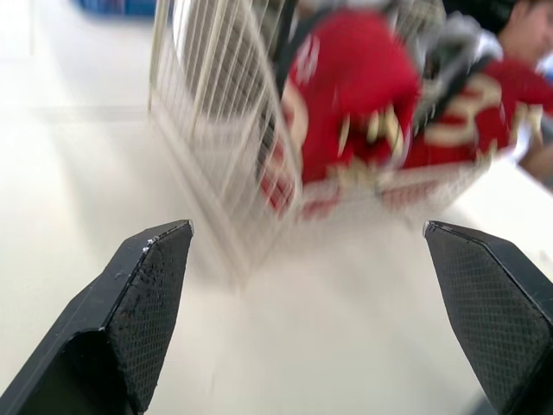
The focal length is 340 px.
point (173, 263)-to-point (305, 175) depth gap (millimetres): 121
point (291, 139) depth value (millimetres): 202
direct distance point (291, 139)–point (305, 175) (millimetres): 22
point (123, 364) or point (412, 34) nearer camera: point (123, 364)
est. distance point (173, 263) to point (450, 115) (millimetres): 314
real distance point (141, 126) to point (123, 364) (millimetres): 343
point (450, 115) range from camera (millimetres): 317
